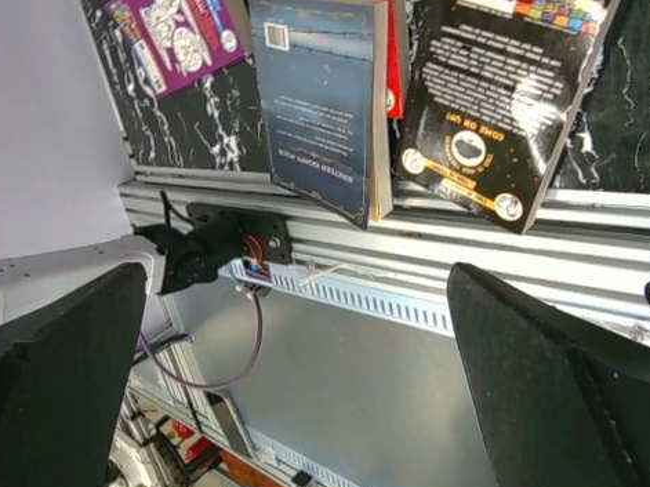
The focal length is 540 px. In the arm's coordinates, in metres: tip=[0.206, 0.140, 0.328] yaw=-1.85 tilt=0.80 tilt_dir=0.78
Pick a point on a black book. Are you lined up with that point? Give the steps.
Black book: pixel (518, 22)
Going straight down, the gripper lands at: (620, 55)
Error right in the image ≈ -0.064 m
Error up in the image ≈ 0.016 m
Image right, in the arm's axes = (cos(yaw), sin(yaw)) = (cos(-1.85), sin(-1.85)) = (-0.276, -0.961)
Image up, in the arm's axes = (-sin(yaw), cos(yaw)) = (0.961, -0.276)
Move = error right * image right + error up * image up = -0.064 * (-0.276, -0.961) + 0.016 * (0.961, -0.276) = (0.033, 0.057) m
Goal = tip + move = (0.206, 0.140) + (0.033, 0.057) = (0.239, 0.197) m
Length of the move = sqrt(0.033^2 + 0.057^2) = 0.066 m
Lined up (within 0.02 m)? 0.066 >= 0.02, so no
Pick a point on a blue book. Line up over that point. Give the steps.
Blue book: pixel (320, 43)
Going straight down, the gripper lands at: (620, 55)
Error right in the image ≈ -0.226 m
Error up in the image ≈ -0.019 m, after correcting for the viewing angle (in raw pixels, the point is above the landing spot)
Image right, in the arm's axes = (cos(yaw), sin(yaw)) = (cos(-1.85), sin(-1.85)) = (-0.276, -0.961)
Image up, in the arm's axes = (-sin(yaw), cos(yaw)) = (0.961, -0.276)
Move = error right * image right + error up * image up = -0.226 * (-0.276, -0.961) + (-0.019) * (0.961, -0.276) = (0.044, 0.222) m
Goal = tip + move = (0.206, 0.140) + (0.044, 0.222) = (0.250, 0.362) m
Length of the move = sqrt(0.044^2 + 0.222^2) = 0.226 m
Lined up before the move (within 0.02 m)? 0.226 >= 0.02, so no
